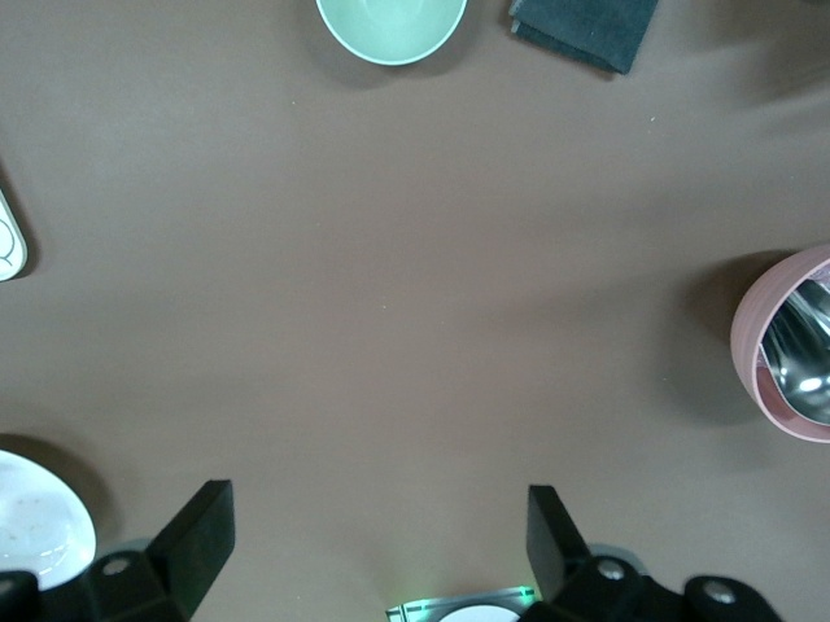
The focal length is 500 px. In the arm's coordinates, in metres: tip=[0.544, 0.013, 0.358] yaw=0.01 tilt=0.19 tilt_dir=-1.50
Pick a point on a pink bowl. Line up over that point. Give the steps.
Pink bowl: at (770, 290)
Where the gripper would land: (399, 266)
Error right in the picture: about 0.340 m
Error up in the picture: about -0.012 m
Picture right, in the arm's axes = (cos(yaw), sin(yaw)) = (cos(0.01), sin(0.01)) = (1.000, 0.010)
Picture up, in the arm's axes = (-sin(yaw), cos(yaw)) = (-0.010, 1.000)
Move = error right * picture right + error up * picture up = 0.340 * (1.000, 0.010) + (-0.012) * (-0.010, 1.000) = (0.340, -0.009) m
Target = tip + move = (0.544, 0.013) + (0.340, -0.009) = (0.884, 0.004) m
Distance to move = sqrt(0.340^2 + (-0.009)^2) = 0.340 m
Lined up before moving (within 0.02 m)? 0.340 >= 0.02, so no
